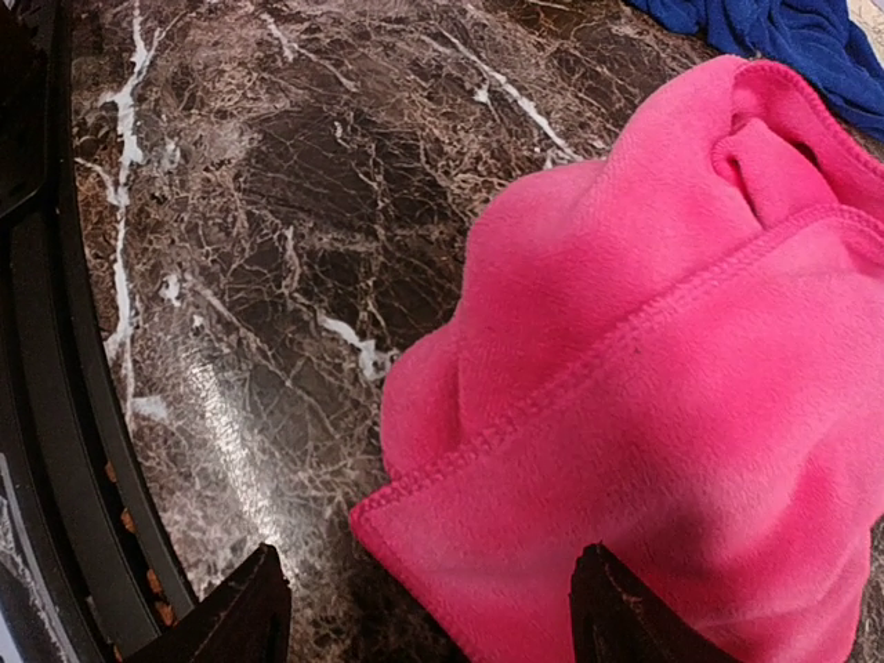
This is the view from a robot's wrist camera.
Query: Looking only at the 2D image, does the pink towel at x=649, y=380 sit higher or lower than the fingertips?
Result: higher
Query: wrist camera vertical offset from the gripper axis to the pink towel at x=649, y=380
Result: up 3.5 cm
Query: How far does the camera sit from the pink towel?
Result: 9.8 cm
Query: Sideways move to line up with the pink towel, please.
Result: right 4.9 cm
